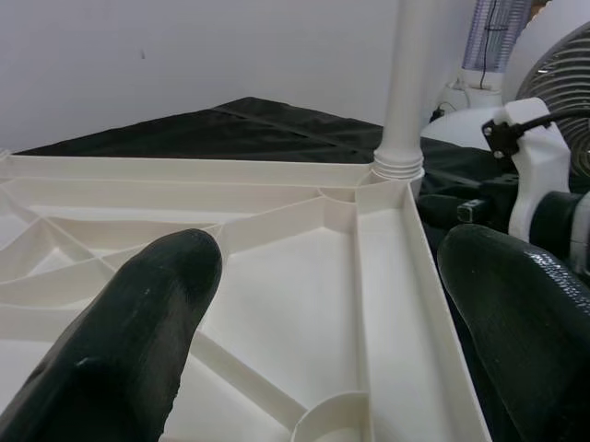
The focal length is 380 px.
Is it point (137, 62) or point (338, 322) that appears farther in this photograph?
point (137, 62)

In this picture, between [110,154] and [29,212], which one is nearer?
[29,212]

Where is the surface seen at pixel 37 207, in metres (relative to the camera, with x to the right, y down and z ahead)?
(-0.237, -0.012, 0.341)

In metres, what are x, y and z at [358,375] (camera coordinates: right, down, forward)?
(0.030, 0.075, 0.183)

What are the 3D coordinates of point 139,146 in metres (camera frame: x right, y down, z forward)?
(-0.208, -0.098, 0.495)

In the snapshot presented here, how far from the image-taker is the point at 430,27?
0.33m

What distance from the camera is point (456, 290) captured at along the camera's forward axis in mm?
95

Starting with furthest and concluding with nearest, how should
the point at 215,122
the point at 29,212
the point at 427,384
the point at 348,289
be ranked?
the point at 215,122, the point at 29,212, the point at 348,289, the point at 427,384

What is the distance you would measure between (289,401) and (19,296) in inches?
7.24

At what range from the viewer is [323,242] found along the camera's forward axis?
0.966ft

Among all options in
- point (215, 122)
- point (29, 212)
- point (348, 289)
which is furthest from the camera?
point (215, 122)

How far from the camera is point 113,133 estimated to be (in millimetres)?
533

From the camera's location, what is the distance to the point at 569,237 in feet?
0.86

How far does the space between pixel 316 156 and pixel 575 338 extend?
0.44m

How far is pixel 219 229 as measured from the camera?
26.8 cm

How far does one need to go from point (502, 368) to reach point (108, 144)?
21.02 inches

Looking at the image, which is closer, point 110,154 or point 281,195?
point 281,195

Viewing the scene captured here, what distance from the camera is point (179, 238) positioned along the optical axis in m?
0.09

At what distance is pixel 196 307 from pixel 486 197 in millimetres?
285

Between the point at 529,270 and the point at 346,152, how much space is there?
449 mm

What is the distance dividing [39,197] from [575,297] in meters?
0.41

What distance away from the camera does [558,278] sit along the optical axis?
67 millimetres

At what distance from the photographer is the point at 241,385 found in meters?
0.17
